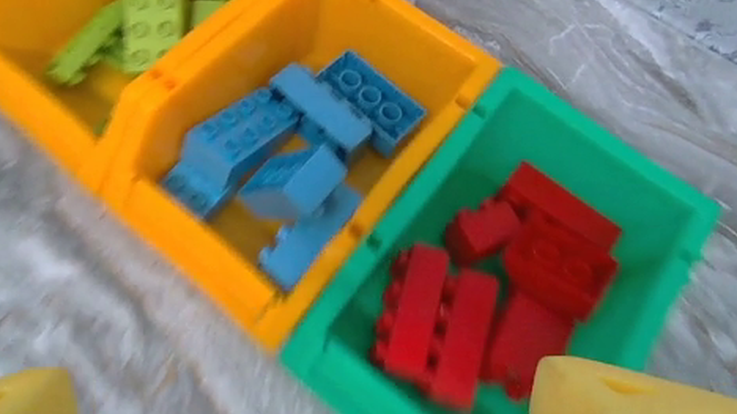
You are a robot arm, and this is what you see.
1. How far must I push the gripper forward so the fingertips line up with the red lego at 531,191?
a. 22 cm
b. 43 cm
a
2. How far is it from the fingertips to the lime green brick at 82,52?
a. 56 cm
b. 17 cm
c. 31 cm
c
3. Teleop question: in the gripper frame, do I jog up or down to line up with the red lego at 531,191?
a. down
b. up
a
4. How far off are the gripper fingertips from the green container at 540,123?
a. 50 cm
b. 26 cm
b
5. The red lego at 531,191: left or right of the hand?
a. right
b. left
a
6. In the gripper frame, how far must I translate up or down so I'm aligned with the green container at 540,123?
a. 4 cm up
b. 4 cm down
b
